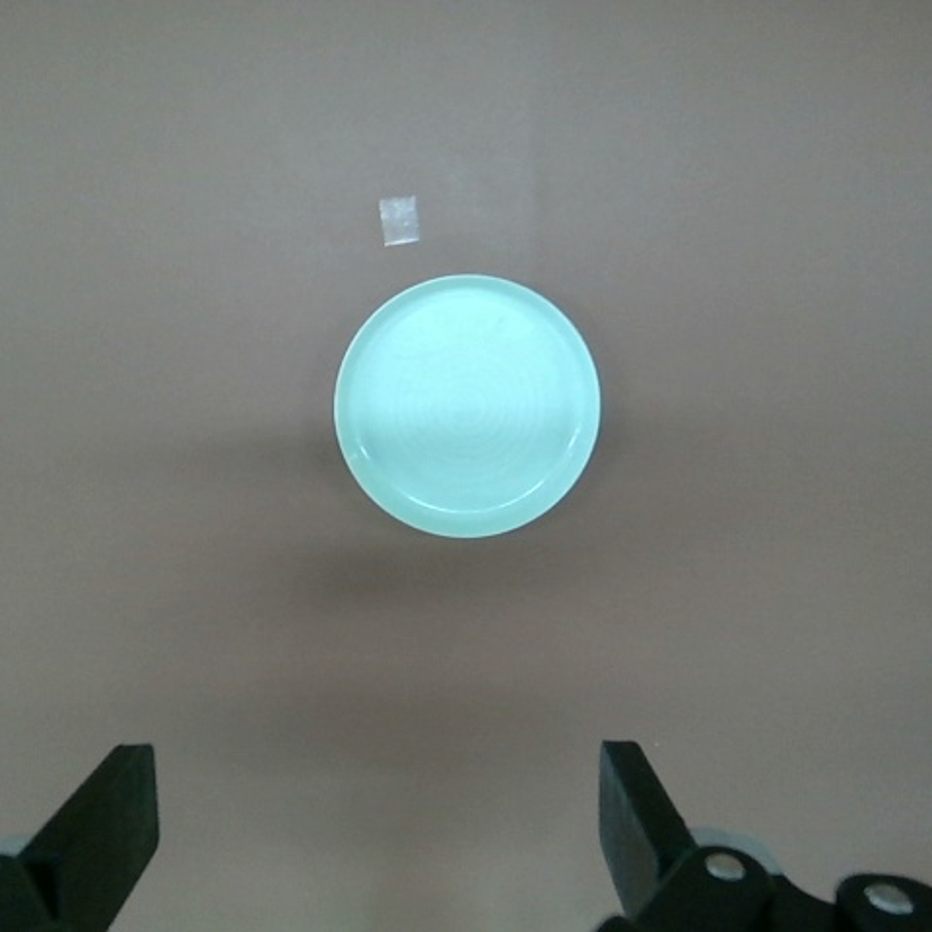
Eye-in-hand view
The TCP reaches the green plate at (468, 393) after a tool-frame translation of 40 millimeters to the right, 87 millimeters up and 379 millimeters forward.
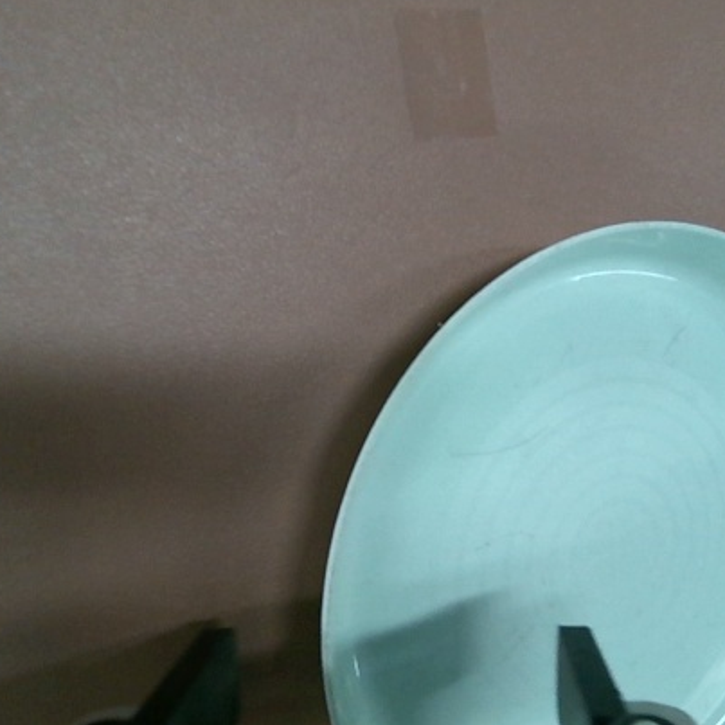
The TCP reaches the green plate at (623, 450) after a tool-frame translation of 62 millimeters to the right, 43 millimeters up and 35 millimeters forward.
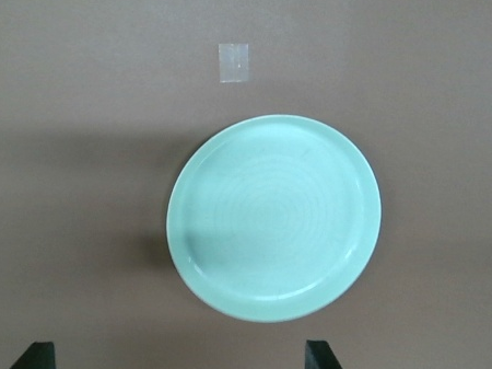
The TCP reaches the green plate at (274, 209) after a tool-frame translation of 70 millimeters to the right, 27 millimeters up and 210 millimeters forward.
